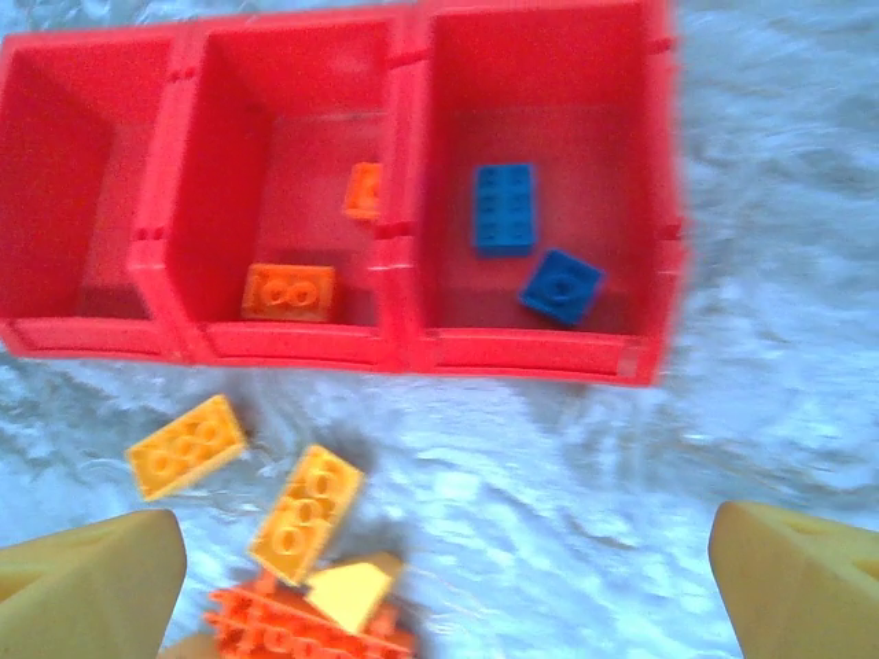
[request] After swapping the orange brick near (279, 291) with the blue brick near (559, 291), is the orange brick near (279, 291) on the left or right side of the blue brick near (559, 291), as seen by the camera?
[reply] right
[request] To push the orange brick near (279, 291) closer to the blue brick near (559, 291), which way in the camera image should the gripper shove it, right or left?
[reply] right
